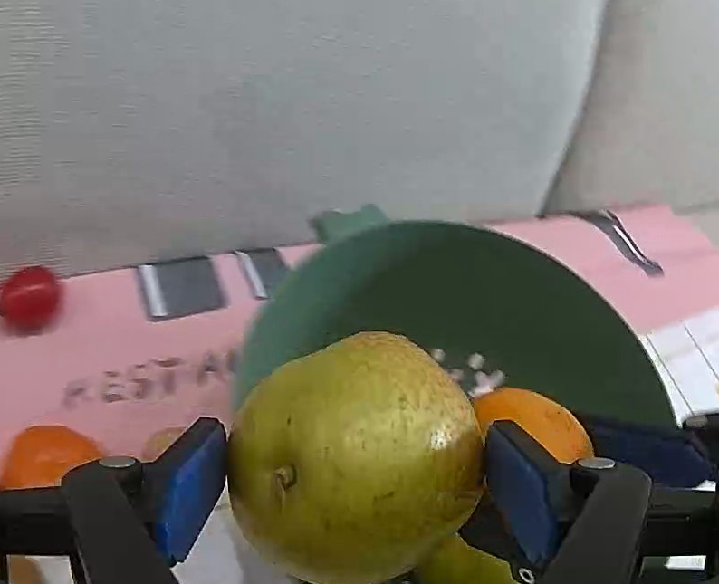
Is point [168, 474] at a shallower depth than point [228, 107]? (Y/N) Y
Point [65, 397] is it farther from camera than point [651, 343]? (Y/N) N
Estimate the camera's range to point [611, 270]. approximately 41 centimetres
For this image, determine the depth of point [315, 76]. approximately 31 centimetres
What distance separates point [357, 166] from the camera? approximately 35 centimetres
